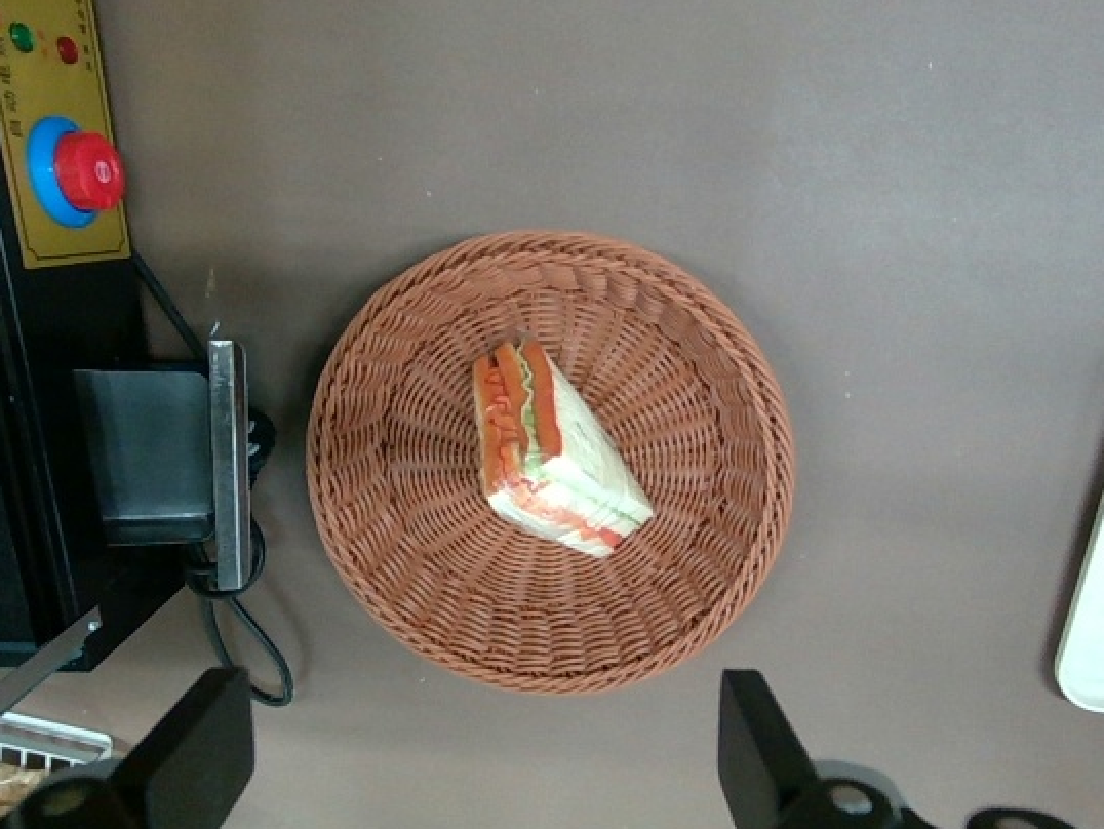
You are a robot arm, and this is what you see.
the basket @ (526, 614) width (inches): 11.5
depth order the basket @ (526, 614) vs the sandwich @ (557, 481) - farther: basket
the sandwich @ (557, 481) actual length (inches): 5.4
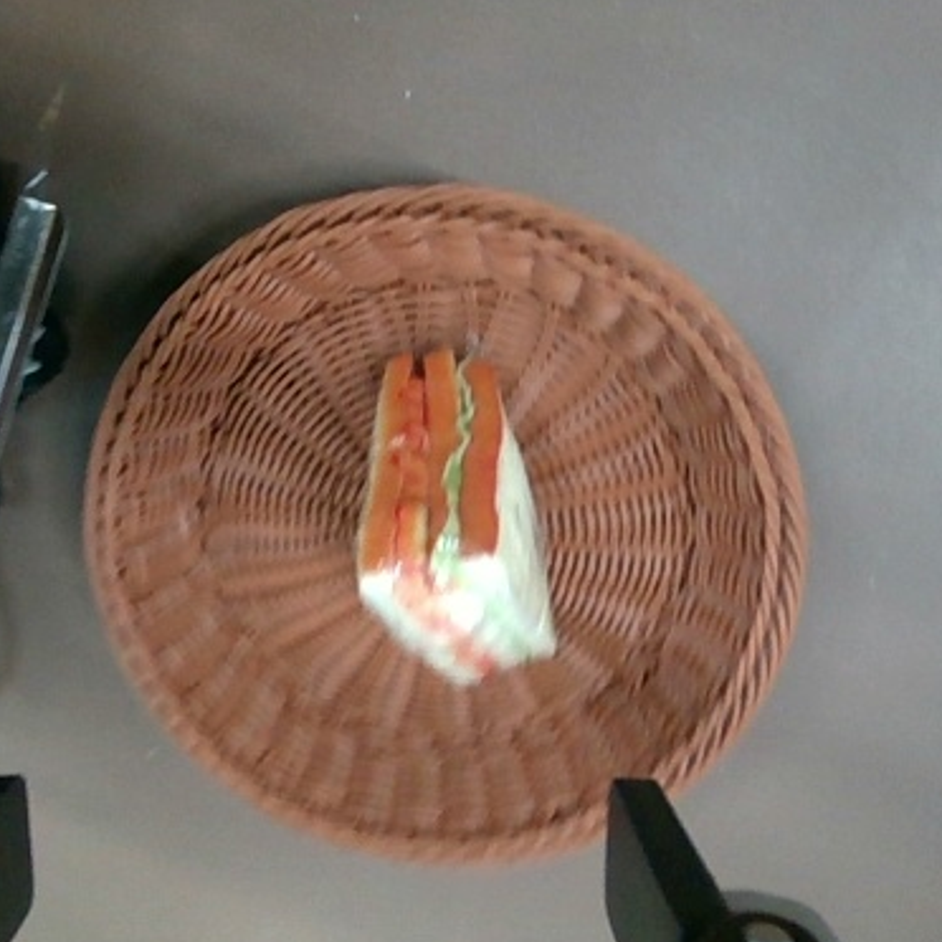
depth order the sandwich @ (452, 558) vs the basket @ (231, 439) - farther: basket
